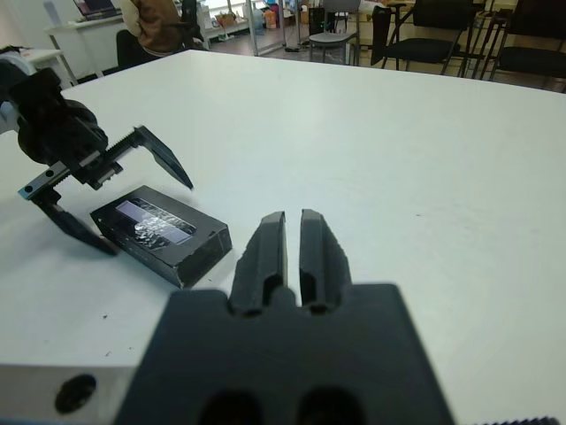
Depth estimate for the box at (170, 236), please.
Somewhere near 0.205 m.
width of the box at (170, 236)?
I'd say 0.058 m.
